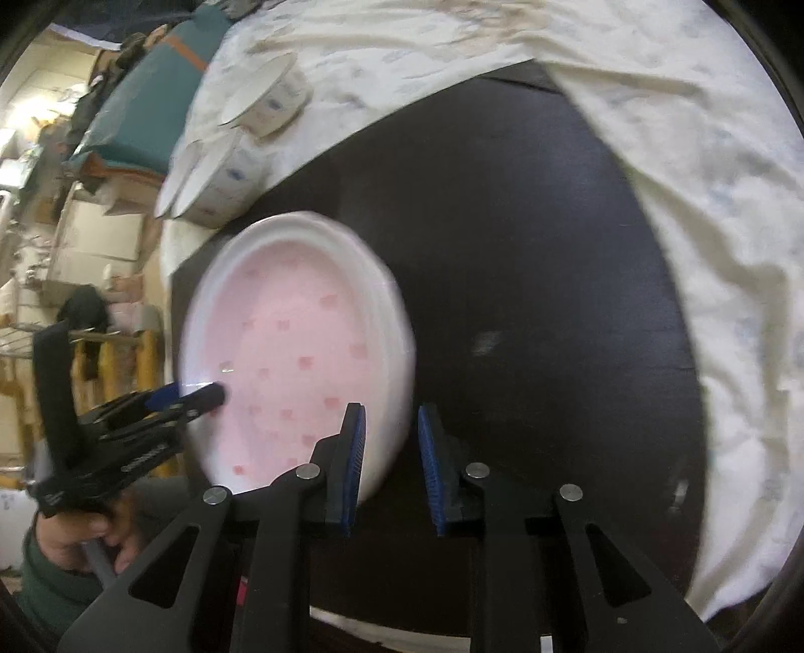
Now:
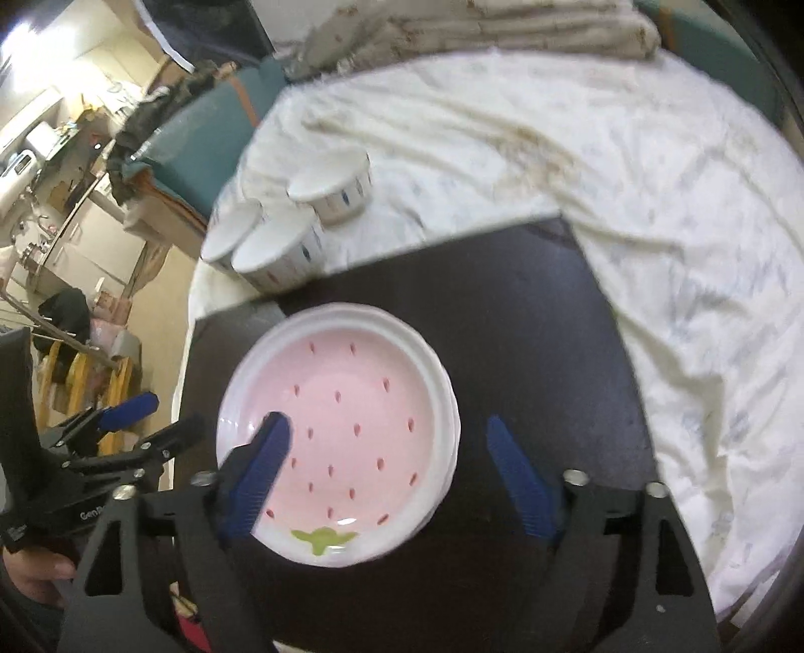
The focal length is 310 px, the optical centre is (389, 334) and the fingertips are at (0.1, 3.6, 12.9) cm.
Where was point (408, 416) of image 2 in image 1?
[356, 339]
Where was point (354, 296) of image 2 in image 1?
[299, 204]
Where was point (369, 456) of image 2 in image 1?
[321, 394]
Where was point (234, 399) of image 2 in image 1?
[195, 349]
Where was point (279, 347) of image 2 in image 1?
[222, 283]
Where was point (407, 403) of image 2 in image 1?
[352, 324]
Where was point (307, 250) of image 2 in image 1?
[238, 171]
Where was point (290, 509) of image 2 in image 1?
[256, 464]
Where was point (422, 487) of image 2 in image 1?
[376, 431]
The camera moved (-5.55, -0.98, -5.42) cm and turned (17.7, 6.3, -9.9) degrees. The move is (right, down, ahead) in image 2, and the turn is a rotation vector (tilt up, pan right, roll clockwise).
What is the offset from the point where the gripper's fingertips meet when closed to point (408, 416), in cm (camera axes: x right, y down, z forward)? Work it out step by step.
In image 1: (356, 339)
Lens distortion: small
With the camera's turn undone = (356, 339) rotated by (-17.7, -6.3, 9.9) degrees = (309, 430)
Parallax in x = 309 - 408 = -99 px
Pixels from centre = 309 - 389 = -80 px
Depth = (focal length * move right - pixels from centre * move ahead) / parallax = (310 * (-5.55) - (-80) * (-5.42)) / (-99) = (-1720.5 - 433.6) / (-99) = -2154.1 / (-99) = 21.8 cm
Right of the camera ~ 1.3 cm
Down from the camera ~ 5.9 cm
Offset = (right, down, depth) - fingertips = (1.3, 5.9, 21.8) - (0.1, 3.6, 12.9) = (1.2, 2.3, 8.9) cm
If I closed now, would that point be between the fingertips? no
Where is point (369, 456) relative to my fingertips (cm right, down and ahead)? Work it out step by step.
In image 1: (321, 394)
Lens distortion: small
With the camera's turn undone = (321, 394) rotated by (-17.7, -6.3, 9.9) degrees = (254, 489)
Parallax in x = 254 - 369 = -115 px
Pixels from centre = 254 - 389 = -135 px
Depth = (focal length * move right - pixels from centre * move ahead) / parallax = (310 * (-5.55) - (-135) * (-5.42)) / (-115) = (-1720.5 - 731.7) / (-115) = -2452.2 / (-115) = 21.3 cm
Right of the camera ~ -1.5 cm
Down from the camera ~ 8.9 cm
Offset = (right, down, depth) - fingertips = (-1.5, 8.9, 21.3) - (0.1, 3.6, 12.9) = (-1.6, 5.3, 8.4) cm
If I closed now, would that point be between the fingertips? no
